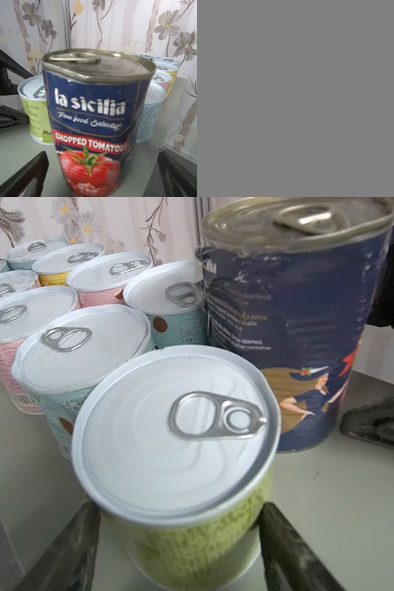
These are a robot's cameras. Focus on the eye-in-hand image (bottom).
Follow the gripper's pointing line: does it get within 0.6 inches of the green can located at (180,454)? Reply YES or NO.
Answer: NO
